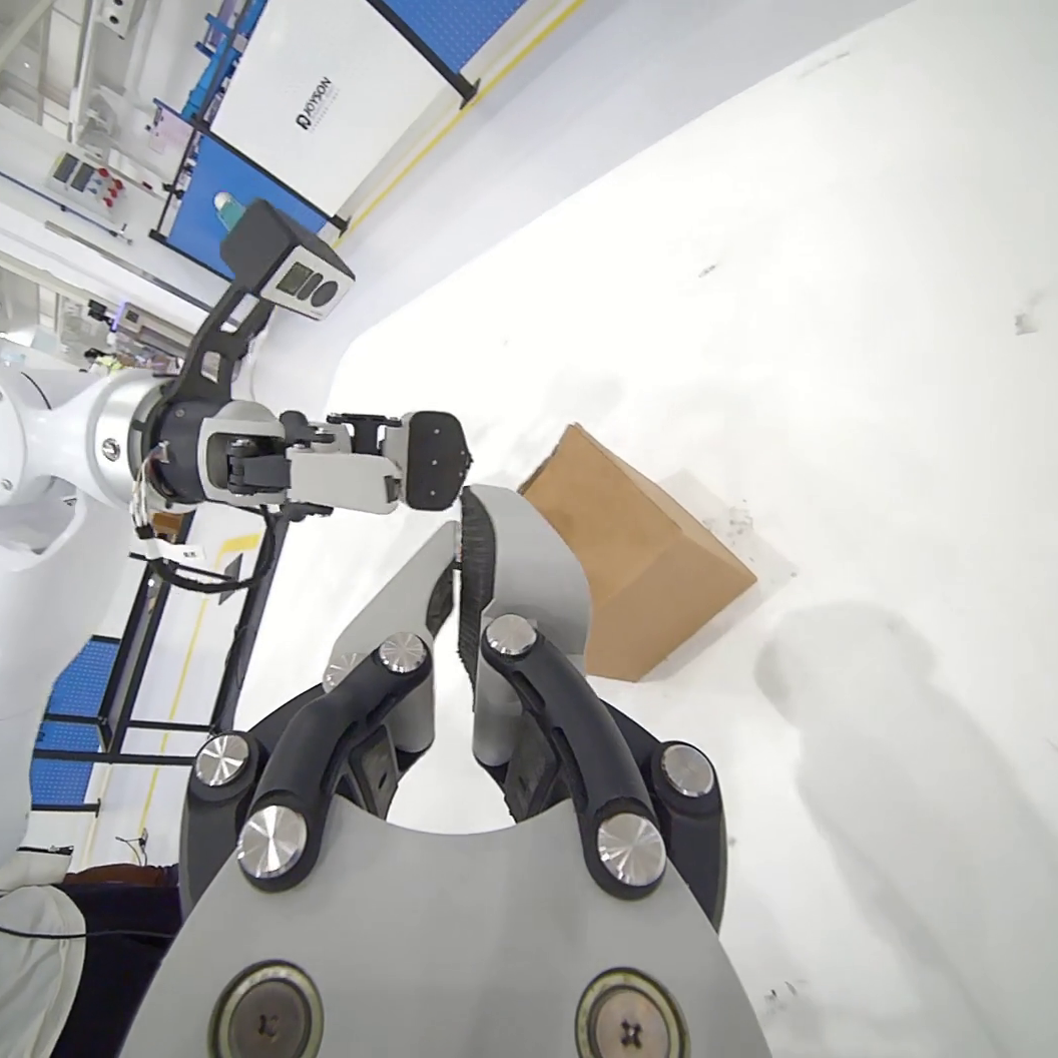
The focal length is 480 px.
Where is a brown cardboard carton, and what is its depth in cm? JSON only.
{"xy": [657, 571], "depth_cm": 19.2}
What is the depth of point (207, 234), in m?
3.33
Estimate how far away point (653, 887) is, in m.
0.06
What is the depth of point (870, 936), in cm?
15.9
